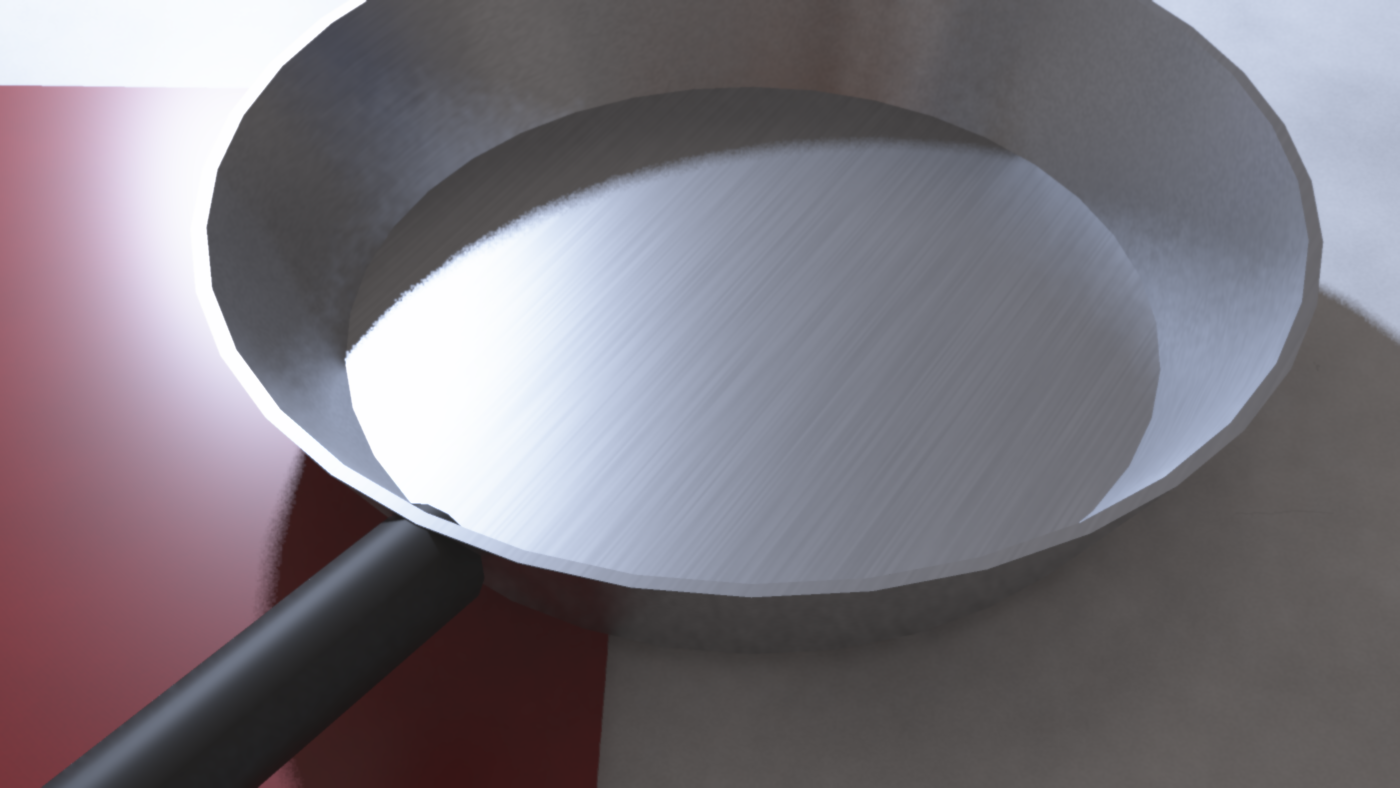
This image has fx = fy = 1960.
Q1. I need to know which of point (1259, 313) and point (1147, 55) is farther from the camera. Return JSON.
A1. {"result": "point (1147, 55)"}

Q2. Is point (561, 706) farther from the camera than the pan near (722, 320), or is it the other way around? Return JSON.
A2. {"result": "pan near (722, 320)"}

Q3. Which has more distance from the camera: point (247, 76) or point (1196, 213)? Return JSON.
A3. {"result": "point (247, 76)"}

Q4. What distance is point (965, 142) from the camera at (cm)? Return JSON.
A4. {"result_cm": 50.3}

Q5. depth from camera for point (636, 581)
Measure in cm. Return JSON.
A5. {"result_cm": 34.1}

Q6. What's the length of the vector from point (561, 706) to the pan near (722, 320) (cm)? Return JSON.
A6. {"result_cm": 11.2}

